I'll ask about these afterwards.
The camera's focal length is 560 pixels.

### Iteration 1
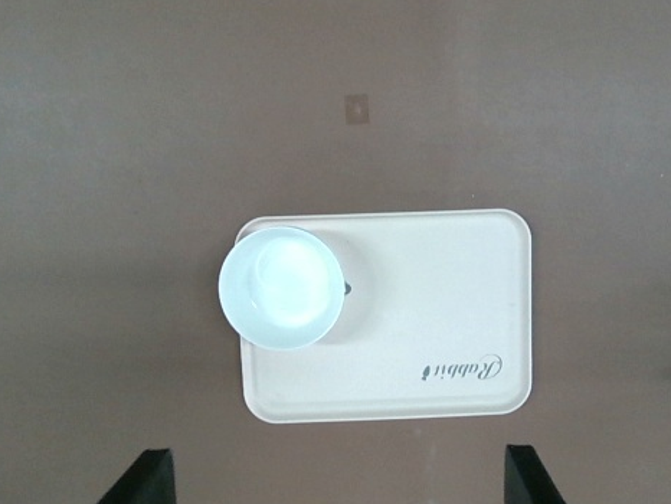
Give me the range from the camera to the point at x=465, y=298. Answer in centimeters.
58 centimetres

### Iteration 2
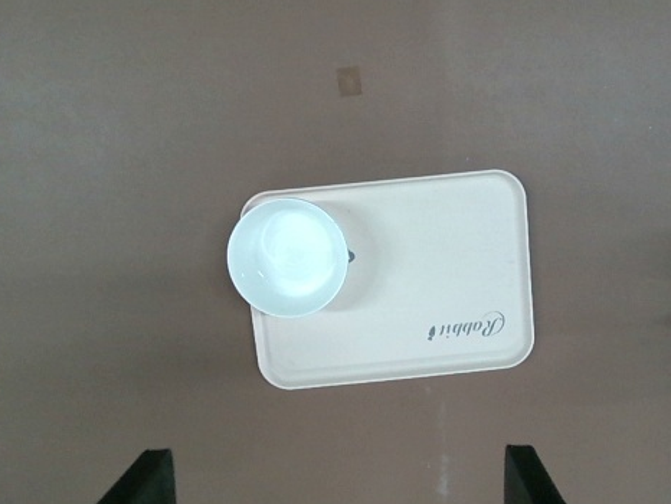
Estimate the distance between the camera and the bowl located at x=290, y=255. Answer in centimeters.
60 centimetres
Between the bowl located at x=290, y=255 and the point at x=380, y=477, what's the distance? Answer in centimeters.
28 centimetres

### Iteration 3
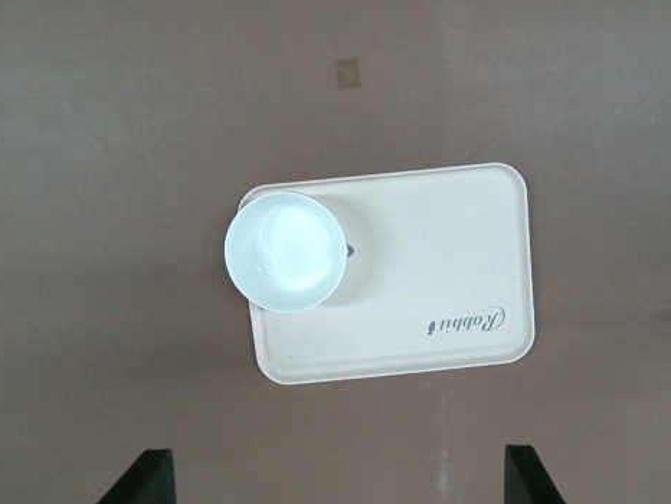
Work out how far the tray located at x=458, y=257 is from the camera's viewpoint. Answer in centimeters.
60 centimetres
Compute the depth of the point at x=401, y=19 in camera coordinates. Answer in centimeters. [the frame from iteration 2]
57 centimetres
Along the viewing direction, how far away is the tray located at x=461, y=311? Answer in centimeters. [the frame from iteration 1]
58 centimetres
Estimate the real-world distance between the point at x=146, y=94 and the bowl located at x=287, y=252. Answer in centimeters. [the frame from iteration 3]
22 centimetres
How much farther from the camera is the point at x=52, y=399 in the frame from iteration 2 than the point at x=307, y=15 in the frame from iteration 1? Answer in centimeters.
9 centimetres
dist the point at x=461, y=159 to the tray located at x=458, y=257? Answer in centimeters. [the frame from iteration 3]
10 centimetres
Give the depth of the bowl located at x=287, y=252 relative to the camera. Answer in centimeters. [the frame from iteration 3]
59 centimetres
